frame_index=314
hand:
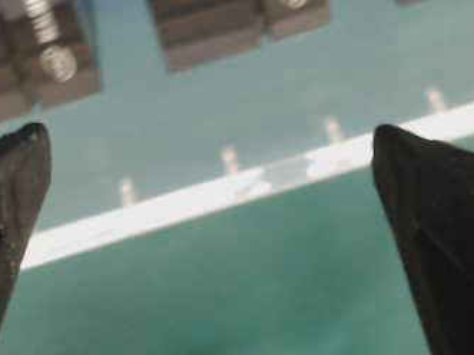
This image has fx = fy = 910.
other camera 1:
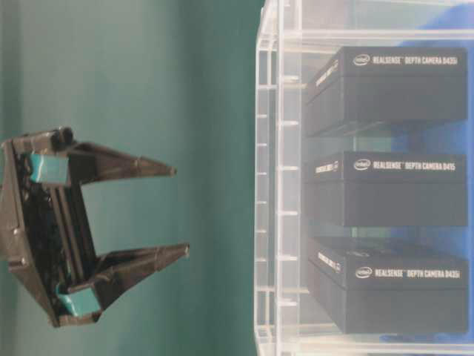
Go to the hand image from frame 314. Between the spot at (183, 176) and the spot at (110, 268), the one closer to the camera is the spot at (183, 176).
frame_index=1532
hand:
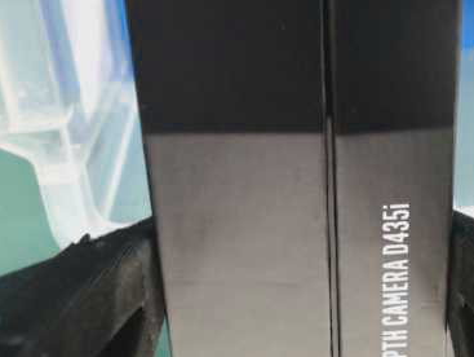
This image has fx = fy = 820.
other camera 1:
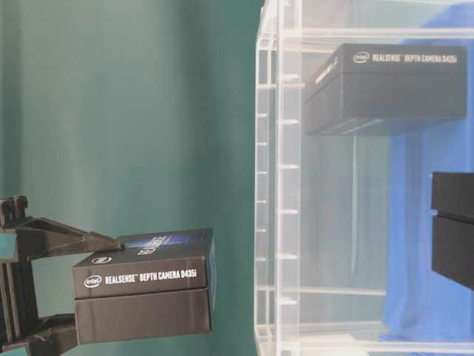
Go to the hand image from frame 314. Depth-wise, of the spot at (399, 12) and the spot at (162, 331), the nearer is the spot at (399, 12).
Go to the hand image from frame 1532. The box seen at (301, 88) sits 13.8 cm from the camera.
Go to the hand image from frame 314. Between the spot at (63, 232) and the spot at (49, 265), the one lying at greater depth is the spot at (49, 265).
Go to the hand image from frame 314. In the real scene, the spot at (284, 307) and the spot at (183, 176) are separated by 25.8 cm, point to point.
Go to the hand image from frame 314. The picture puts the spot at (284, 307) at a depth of 50.3 cm.
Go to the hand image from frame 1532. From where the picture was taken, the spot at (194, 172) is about 14.5 cm away.
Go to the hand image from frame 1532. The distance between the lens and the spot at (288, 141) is 14.2 cm.
